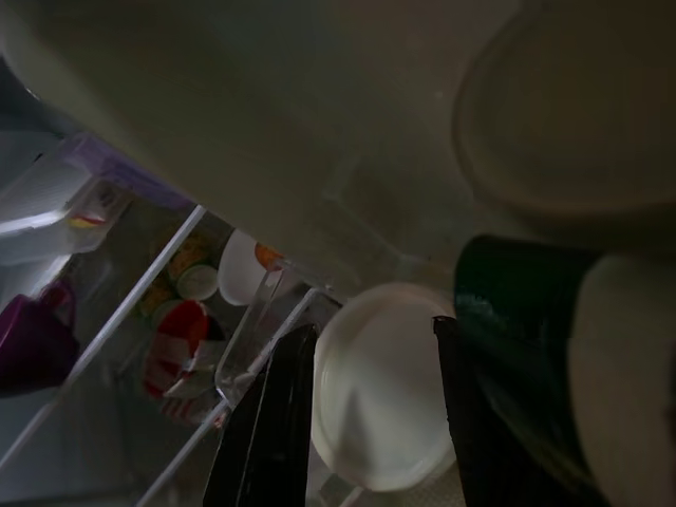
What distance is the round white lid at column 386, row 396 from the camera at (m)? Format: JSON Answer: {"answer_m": 0.117}
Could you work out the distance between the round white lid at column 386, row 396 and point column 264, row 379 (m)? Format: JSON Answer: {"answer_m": 0.047}
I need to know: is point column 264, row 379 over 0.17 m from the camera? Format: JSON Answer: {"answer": false}
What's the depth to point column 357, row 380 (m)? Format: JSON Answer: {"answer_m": 0.121}
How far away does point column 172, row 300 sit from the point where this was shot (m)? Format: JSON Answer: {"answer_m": 0.573}
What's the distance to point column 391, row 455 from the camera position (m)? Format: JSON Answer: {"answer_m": 0.111}
